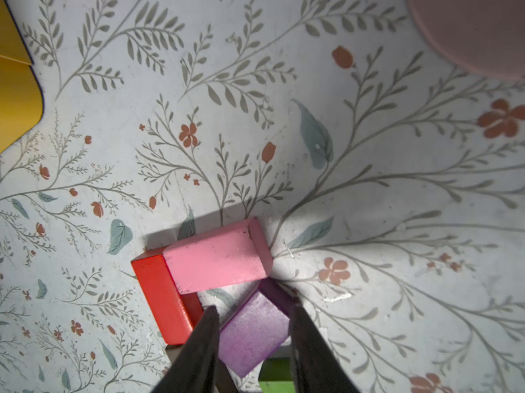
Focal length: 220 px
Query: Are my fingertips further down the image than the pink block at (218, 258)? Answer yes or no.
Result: Yes
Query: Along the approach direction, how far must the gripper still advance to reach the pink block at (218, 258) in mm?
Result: 32 millimetres
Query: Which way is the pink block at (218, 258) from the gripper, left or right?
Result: Left
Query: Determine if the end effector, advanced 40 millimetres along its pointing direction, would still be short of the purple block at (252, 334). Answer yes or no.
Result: No
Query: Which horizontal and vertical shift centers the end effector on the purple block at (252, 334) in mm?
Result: 4 millimetres left, then 39 millimetres down
